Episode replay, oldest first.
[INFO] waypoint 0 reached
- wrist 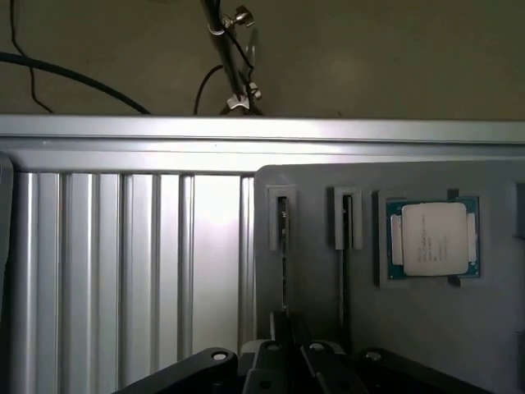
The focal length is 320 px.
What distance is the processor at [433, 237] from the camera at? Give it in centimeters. 18.6
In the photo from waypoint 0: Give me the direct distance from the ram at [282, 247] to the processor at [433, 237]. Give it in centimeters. 8.8
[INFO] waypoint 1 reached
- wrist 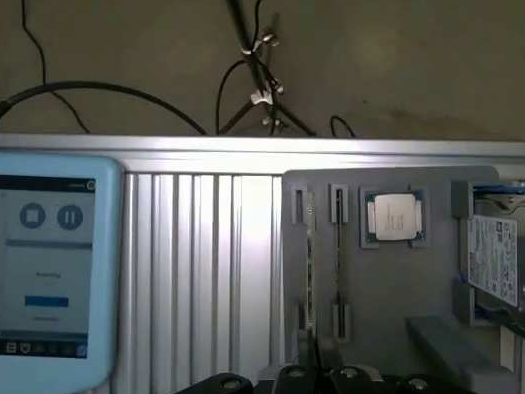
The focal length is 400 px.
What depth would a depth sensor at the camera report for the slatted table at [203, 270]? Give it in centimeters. 39.1
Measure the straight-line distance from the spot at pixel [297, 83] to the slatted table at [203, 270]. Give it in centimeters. 96.1
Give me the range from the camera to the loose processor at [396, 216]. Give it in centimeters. 35.6
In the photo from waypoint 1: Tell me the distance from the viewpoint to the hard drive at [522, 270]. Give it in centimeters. 26.2
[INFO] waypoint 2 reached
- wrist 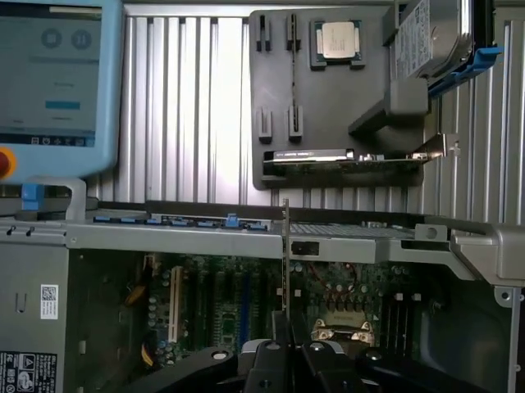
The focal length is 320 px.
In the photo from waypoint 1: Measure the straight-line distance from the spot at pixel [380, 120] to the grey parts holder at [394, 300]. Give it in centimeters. 94.7
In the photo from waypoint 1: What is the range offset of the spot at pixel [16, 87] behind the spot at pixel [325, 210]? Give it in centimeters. 92.0
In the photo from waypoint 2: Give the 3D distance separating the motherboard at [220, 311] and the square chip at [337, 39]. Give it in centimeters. 34.8
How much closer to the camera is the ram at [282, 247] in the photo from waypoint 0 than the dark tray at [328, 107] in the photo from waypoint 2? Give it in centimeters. 20.6
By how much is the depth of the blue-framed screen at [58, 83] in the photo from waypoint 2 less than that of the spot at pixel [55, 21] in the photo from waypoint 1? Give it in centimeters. 91.6
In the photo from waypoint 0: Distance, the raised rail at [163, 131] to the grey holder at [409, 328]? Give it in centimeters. 20.0
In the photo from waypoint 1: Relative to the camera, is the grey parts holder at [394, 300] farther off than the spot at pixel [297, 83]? No.
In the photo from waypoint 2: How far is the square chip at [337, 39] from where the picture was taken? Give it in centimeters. 37.5
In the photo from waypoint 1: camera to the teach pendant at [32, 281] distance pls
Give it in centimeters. 36.9
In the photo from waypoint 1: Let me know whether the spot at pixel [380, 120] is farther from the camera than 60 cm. Yes.
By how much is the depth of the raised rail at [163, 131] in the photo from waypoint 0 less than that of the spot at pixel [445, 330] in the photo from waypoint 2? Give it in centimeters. 12.5
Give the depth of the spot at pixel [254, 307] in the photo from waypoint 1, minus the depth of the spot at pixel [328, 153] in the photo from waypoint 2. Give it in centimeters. 7.3
